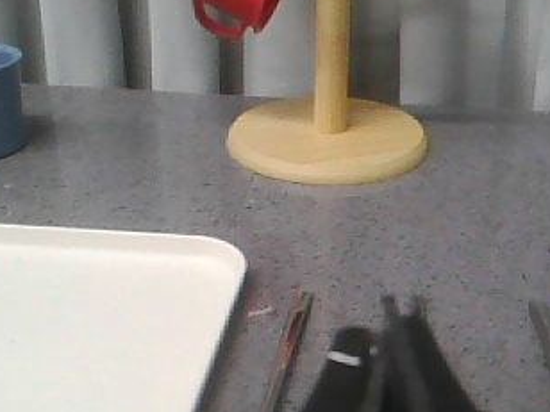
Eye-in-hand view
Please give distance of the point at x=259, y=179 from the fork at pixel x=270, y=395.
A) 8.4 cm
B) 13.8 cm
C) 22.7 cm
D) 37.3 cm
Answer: C) 22.7 cm
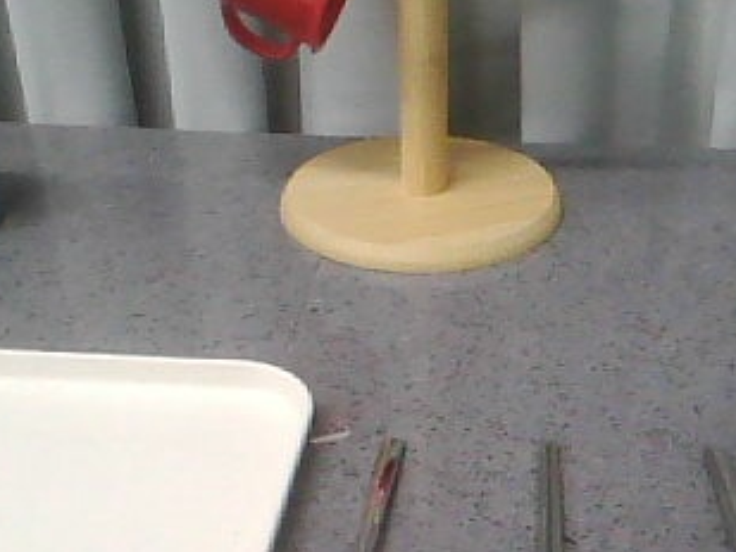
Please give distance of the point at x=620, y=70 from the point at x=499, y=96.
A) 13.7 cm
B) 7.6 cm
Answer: B) 7.6 cm
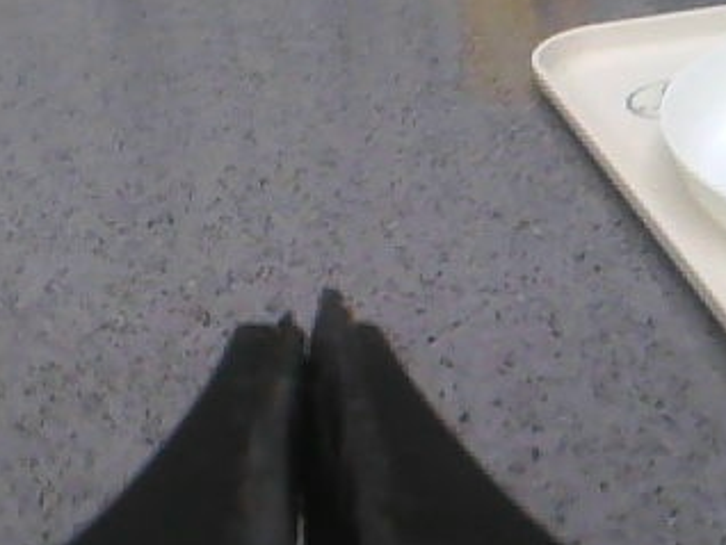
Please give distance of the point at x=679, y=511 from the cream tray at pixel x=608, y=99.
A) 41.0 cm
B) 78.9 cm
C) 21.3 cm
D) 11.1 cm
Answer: C) 21.3 cm
